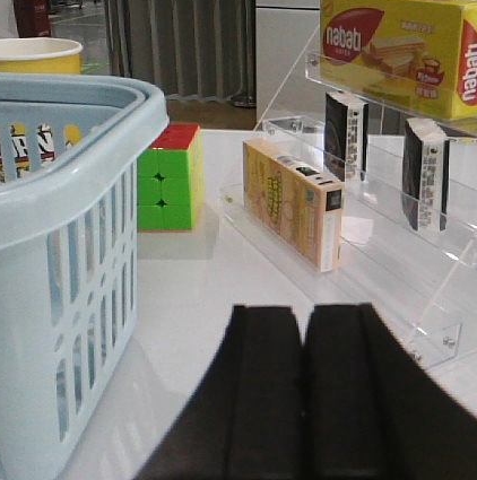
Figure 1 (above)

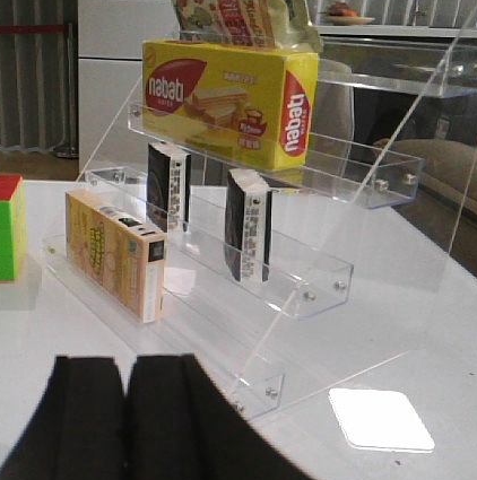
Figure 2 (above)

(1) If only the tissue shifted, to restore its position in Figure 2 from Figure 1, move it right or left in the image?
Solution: left
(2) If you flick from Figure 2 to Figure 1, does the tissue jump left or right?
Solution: right
